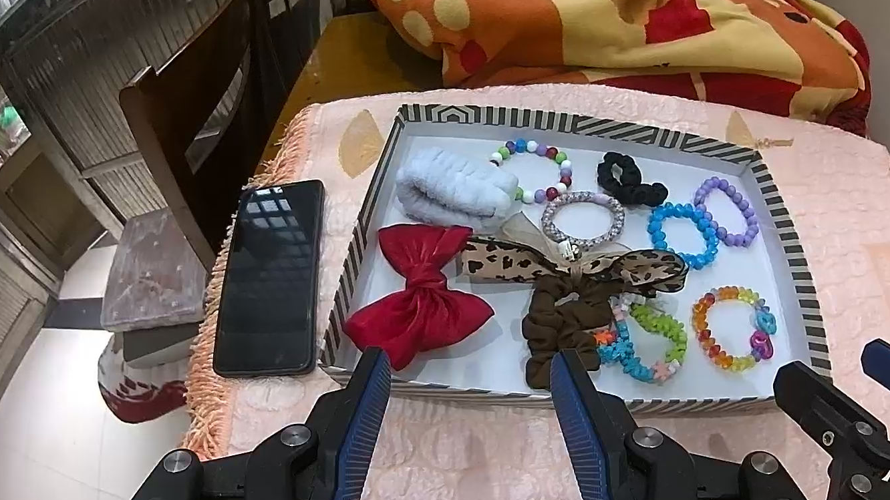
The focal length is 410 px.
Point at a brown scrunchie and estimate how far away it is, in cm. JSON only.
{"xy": [553, 326], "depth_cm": 23.2}
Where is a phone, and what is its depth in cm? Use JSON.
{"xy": [271, 272], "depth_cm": 26.8}
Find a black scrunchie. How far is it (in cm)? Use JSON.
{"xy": [627, 187], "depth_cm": 29.5}
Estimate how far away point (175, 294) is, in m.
0.567
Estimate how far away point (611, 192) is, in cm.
30.4
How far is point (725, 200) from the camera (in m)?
0.310
